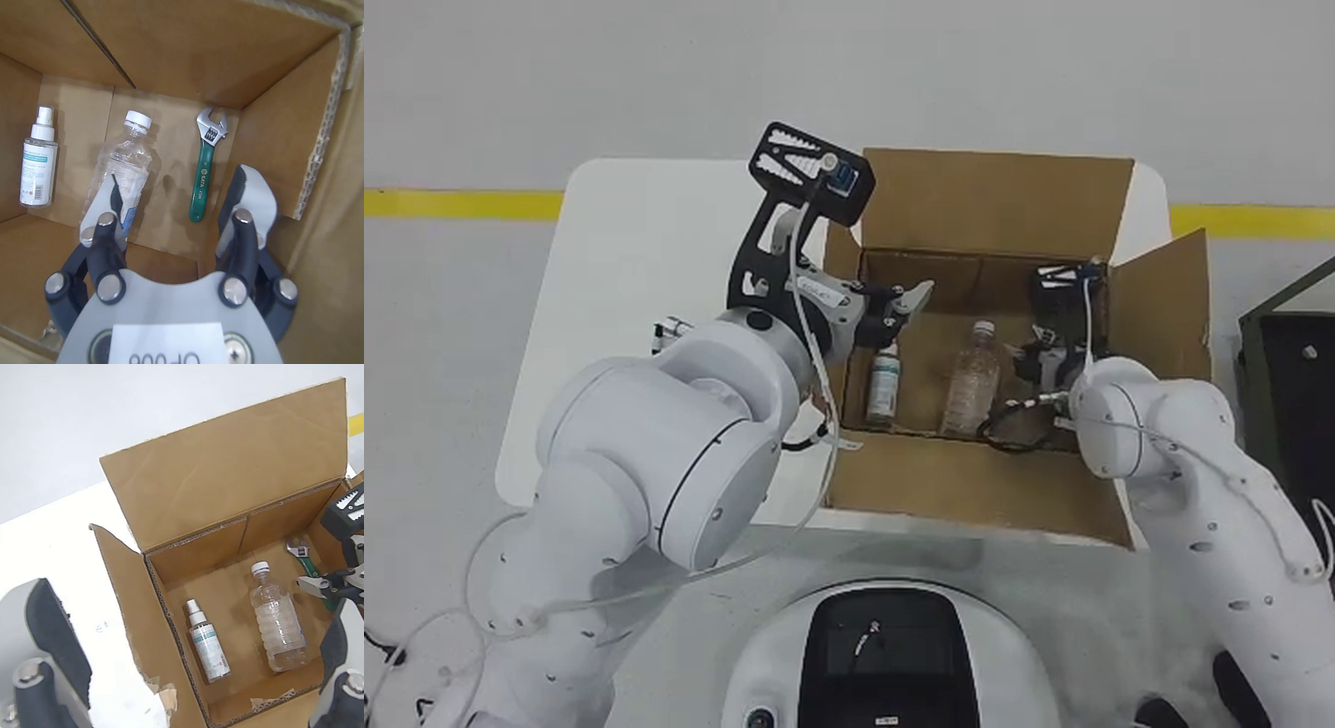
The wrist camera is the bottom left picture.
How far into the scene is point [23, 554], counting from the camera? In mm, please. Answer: 566
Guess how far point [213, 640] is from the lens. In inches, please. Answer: 17.4
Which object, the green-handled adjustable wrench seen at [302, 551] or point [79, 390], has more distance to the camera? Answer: point [79, 390]
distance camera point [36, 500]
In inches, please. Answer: 52.1
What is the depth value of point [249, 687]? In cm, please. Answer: 43.4
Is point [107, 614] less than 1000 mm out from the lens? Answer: yes
